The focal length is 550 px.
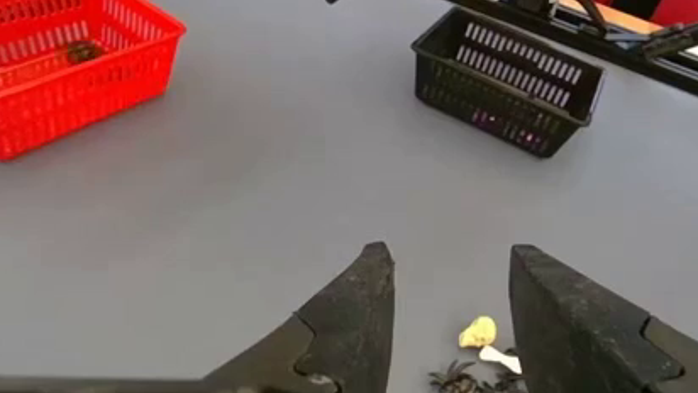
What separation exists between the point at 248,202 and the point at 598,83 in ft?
1.023

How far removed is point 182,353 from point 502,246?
21.3 cm

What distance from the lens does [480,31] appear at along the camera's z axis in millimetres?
509

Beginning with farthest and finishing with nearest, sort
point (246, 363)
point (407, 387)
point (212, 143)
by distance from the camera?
point (212, 143) > point (407, 387) > point (246, 363)

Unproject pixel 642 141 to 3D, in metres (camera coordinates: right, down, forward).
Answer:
(0.275, -0.051, 0.493)

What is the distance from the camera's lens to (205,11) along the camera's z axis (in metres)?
0.518

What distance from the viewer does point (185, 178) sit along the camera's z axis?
36.6cm

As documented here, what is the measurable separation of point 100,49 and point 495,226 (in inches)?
13.18

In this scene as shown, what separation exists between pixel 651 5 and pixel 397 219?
78.5cm

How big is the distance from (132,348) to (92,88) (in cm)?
17.4

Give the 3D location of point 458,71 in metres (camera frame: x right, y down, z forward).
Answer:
(0.088, -0.100, 0.431)

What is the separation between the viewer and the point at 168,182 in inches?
14.27

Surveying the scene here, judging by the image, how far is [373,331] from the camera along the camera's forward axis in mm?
77

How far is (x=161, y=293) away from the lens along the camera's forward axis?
0.305 meters

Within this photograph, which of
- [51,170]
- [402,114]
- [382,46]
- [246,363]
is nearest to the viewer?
[246,363]

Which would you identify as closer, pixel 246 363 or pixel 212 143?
pixel 246 363

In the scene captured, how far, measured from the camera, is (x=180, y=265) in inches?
12.56

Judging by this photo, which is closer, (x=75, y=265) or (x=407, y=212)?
(x=75, y=265)

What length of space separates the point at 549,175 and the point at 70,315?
347 mm

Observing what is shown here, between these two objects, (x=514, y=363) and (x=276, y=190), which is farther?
(x=276, y=190)

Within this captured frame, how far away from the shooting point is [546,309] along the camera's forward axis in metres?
0.081

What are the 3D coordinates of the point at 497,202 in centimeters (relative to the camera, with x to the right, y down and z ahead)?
(11.1, 0.4, 40.2)

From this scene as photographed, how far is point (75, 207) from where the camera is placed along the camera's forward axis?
1.102 feet
